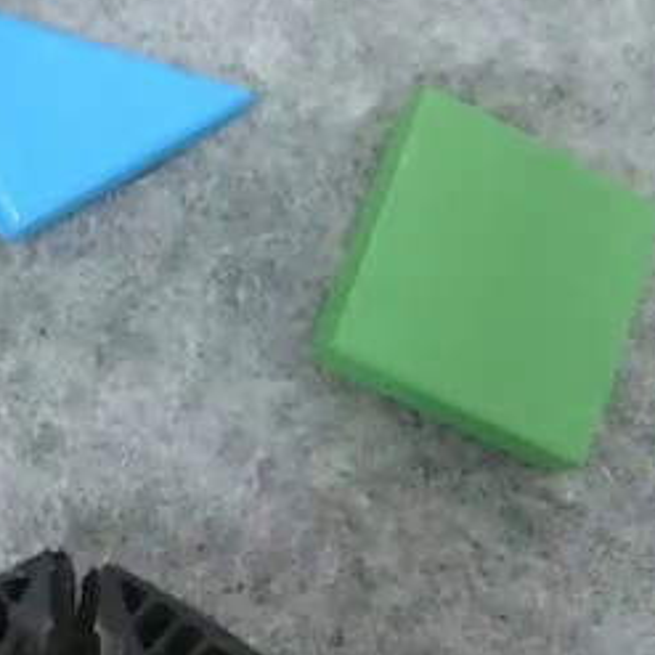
Prompt: width of the green square?
Response: Roughly 3.6cm

Prompt: how far the blue triangle at (38, 112) from the green square at (494, 274)
Response: Roughly 5.7cm

